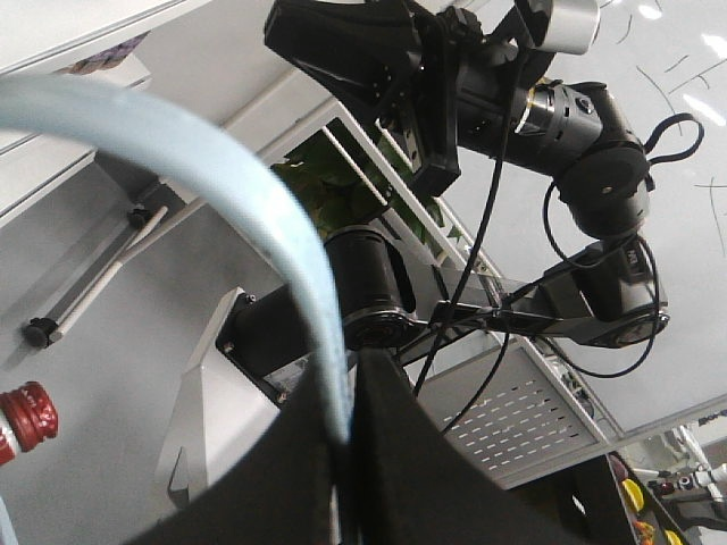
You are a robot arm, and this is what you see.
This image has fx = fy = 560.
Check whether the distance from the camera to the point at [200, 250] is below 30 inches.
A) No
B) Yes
A) No

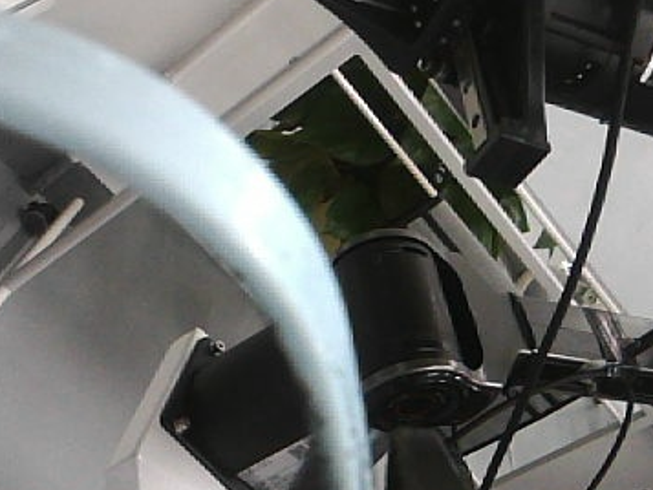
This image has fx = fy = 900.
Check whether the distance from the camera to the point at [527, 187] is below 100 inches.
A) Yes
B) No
A) Yes

